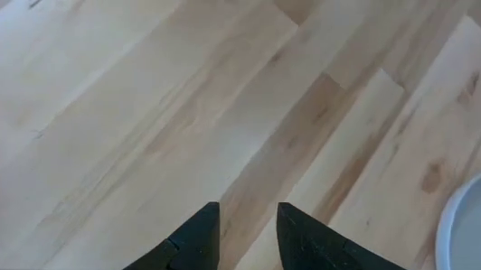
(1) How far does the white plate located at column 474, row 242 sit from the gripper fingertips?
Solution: About 29.7cm from the white plate located at column 474, row 242.
